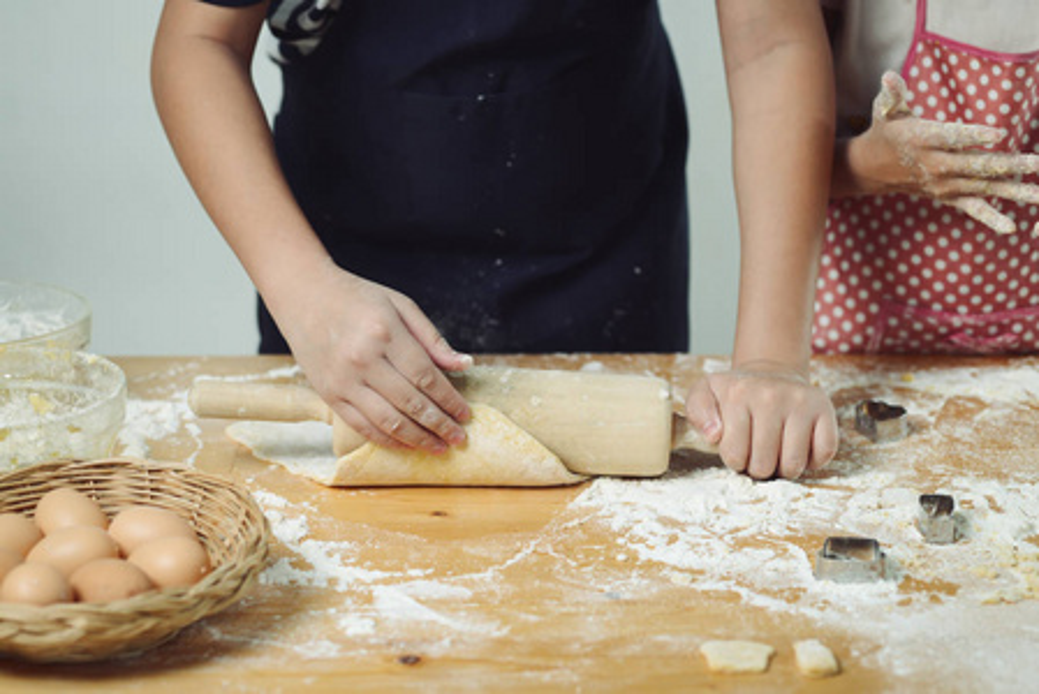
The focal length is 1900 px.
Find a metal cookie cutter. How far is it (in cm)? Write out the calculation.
Position in the image: (850, 560)
Edge pixels: (815, 560), (885, 560)
Size in pixels = 885 - 815 = 70 px
True size: about 4.6 cm
Depth = focal length * true size / size in pixels = 1900 * 4.6 / 70 = 124.9 cm
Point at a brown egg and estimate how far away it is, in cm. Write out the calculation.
Position in the image: (72, 549)
Edge pixels: (26, 558), (114, 542)
Size in pixels = sqrt((114 - 26)^2 + (558 - 542)^2) = 89 px
True size: about 5.5 cm
Depth = focal length * true size / size in pixels = 1900 * 5.5 / 89 = 117.4 cm
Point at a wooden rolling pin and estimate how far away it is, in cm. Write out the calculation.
Position in the image: (526, 399)
Edge pixels: (188, 399), (716, 449)
Size in pixels = sqrt((716 - 188)^2 + (449 - 399)^2) = 530 px
True size: about 39.5 cm
Depth = focal length * true size / size in pixels = 1900 * 39.5 / 530 = 141.6 cm
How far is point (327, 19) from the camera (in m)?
1.613
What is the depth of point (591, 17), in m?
1.656
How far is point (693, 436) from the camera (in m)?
1.425
